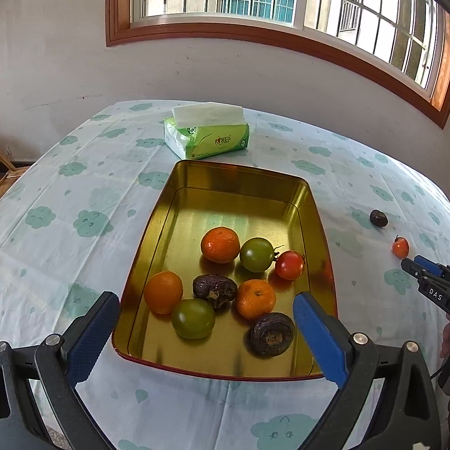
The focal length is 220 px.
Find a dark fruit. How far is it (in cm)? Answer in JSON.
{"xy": [271, 334], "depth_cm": 16.3}
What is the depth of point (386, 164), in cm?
45.9
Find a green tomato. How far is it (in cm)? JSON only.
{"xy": [193, 317], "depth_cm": 16.5}
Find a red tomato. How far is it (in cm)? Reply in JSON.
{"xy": [291, 263], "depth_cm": 20.9}
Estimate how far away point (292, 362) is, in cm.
16.7
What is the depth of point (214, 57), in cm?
61.2
